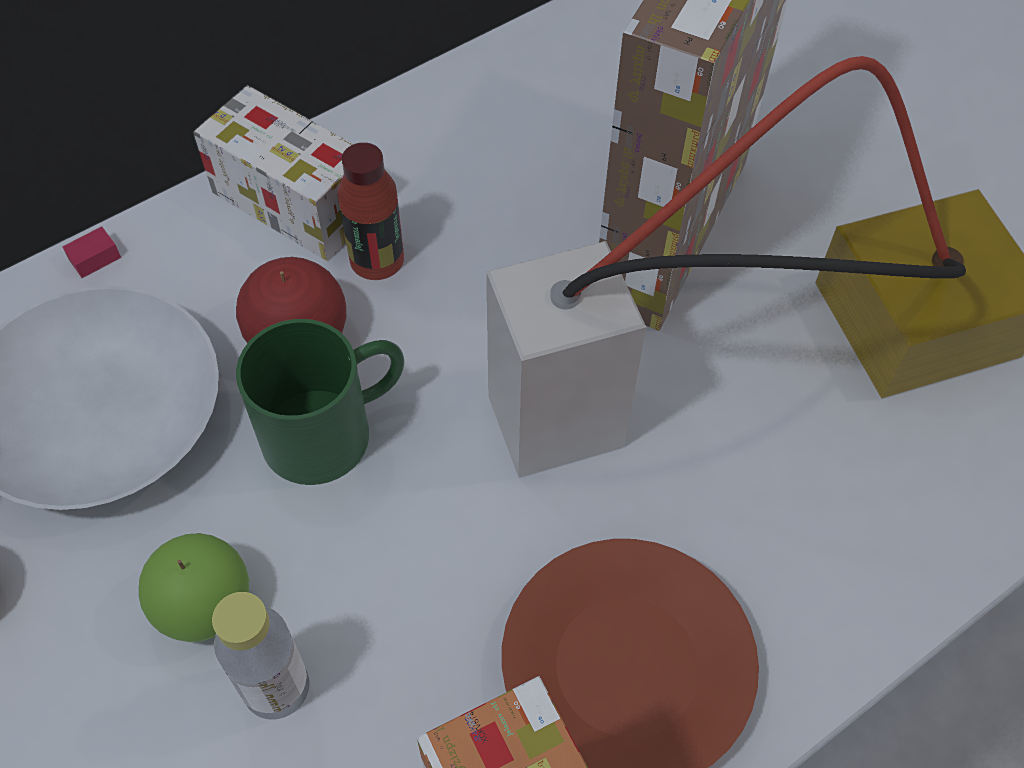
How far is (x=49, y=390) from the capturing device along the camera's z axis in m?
0.879

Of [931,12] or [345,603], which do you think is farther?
[931,12]

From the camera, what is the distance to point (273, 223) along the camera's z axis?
37.72 inches

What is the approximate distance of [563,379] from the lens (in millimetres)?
750

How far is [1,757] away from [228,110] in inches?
19.79

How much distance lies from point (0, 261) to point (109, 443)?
2.103 ft

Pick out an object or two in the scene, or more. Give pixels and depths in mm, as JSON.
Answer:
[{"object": "bottle", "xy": [370, 213], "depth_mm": 871}, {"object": "plate", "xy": [636, 654], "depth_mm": 776}]

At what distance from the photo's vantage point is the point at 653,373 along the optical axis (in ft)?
2.941

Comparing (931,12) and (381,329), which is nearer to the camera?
(381,329)

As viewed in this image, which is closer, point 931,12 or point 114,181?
point 931,12

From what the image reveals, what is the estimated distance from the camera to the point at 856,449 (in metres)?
0.863

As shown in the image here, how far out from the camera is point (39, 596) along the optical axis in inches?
31.43

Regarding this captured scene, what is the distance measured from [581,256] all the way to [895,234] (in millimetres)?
270

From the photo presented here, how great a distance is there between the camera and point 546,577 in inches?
31.00

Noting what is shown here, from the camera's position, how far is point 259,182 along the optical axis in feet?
3.016

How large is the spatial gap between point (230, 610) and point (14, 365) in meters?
0.332

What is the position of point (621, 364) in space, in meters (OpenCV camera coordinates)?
(0.071, -0.013, 0.758)

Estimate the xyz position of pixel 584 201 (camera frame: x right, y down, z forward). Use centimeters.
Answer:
(6.1, -15.3, 98.5)
